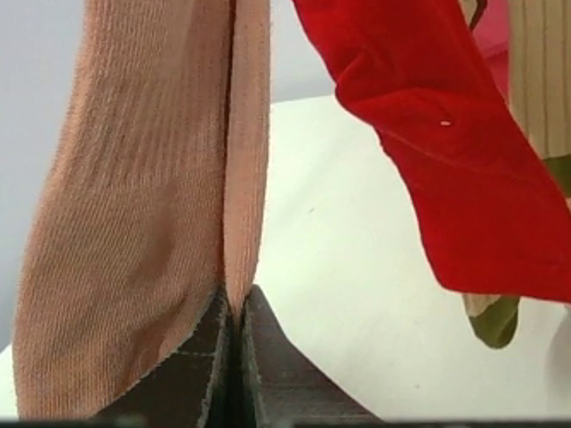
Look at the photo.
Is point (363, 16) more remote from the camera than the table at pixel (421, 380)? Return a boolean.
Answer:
false
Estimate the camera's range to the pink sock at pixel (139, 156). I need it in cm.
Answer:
approx. 12.8 cm
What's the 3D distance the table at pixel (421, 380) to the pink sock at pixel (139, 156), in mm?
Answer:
approx. 337 mm
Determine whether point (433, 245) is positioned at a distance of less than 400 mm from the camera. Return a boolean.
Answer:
true
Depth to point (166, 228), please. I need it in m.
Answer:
approx. 0.135 m
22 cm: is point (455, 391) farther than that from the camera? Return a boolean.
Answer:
true
